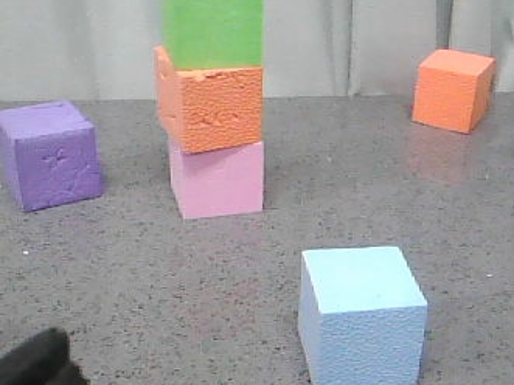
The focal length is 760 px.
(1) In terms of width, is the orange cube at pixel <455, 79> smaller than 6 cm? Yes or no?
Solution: No
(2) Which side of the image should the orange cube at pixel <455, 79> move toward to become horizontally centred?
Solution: Left
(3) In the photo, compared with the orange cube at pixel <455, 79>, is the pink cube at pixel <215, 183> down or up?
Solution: Down
